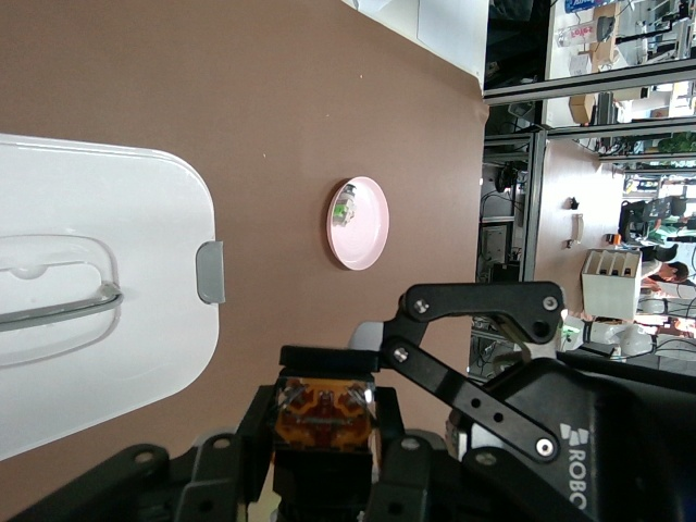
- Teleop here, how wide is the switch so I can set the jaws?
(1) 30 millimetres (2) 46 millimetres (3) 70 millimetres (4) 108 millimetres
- (1) 30 millimetres
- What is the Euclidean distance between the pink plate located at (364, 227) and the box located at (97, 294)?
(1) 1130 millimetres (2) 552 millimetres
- (2) 552 millimetres
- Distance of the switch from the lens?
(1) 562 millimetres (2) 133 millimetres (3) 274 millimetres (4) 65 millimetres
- (2) 133 millimetres
